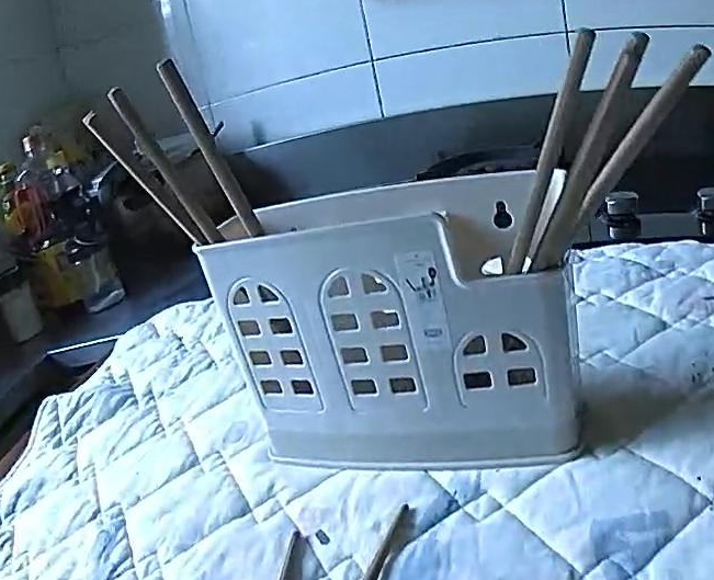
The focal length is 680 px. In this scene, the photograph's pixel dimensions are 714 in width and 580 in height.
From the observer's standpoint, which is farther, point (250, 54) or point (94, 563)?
point (250, 54)

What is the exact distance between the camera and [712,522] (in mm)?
260

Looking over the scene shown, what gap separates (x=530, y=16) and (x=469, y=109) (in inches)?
7.43

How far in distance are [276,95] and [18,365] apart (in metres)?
0.642

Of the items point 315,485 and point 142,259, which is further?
point 142,259

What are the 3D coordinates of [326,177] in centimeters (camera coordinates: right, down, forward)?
(-6.0, -20.5, 121.7)

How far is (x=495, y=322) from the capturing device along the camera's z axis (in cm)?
31.6

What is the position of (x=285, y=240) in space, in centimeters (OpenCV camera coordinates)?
(-3.5, -2.5, 33.1)

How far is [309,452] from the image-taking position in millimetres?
393

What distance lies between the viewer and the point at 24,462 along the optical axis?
54.1 cm

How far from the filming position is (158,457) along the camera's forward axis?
458mm

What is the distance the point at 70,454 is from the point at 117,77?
996 millimetres

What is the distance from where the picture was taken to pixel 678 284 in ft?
1.621

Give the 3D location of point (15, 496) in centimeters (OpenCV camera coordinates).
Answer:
(-28.1, 14.0, 47.7)

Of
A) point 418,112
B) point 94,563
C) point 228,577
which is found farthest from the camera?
point 418,112

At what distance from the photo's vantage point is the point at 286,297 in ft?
1.143

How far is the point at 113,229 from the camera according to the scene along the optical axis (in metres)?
1.052

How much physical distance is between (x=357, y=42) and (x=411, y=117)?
173 millimetres

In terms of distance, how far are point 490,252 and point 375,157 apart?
2.789 feet

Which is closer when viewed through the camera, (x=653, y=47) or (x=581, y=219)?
(x=581, y=219)

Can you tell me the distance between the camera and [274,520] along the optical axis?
1.160 feet

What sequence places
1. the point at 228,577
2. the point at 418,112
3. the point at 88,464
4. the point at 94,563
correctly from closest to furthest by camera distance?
1. the point at 228,577
2. the point at 94,563
3. the point at 88,464
4. the point at 418,112

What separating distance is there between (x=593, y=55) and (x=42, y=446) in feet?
3.152
